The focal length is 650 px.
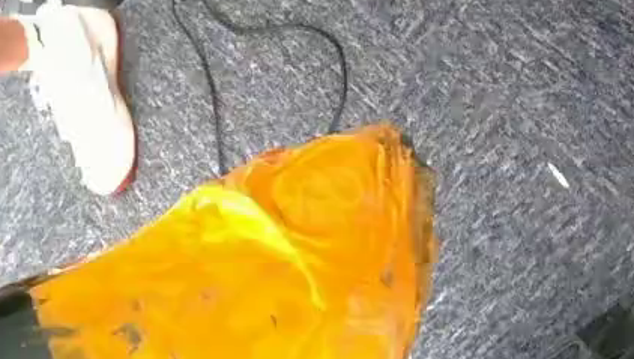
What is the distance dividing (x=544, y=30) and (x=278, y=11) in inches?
11.43

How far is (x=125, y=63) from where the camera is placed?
86.5cm

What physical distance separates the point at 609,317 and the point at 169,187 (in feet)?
1.637

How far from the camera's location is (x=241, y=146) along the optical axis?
762mm

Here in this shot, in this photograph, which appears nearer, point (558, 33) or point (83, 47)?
point (558, 33)

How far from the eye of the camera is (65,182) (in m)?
0.914

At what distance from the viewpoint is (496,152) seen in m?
0.618

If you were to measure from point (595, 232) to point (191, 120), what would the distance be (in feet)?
1.510

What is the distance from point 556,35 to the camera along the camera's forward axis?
0.593 m

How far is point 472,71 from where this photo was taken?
62.9 cm

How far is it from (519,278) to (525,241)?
33mm

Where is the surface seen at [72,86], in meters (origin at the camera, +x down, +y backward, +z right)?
(-0.124, -0.818, -0.327)

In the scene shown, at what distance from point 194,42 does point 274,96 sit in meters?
0.147

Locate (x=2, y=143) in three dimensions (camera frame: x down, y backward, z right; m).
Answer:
(-0.057, -0.998, -0.520)

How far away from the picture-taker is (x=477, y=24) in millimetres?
627

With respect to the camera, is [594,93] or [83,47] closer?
[594,93]

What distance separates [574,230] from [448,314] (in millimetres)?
136

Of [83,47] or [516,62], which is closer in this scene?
[516,62]

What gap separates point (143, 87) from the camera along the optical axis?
84.5 cm

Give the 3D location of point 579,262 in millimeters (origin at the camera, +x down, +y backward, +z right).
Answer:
(67, -584, 213)

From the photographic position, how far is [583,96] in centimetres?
58.2
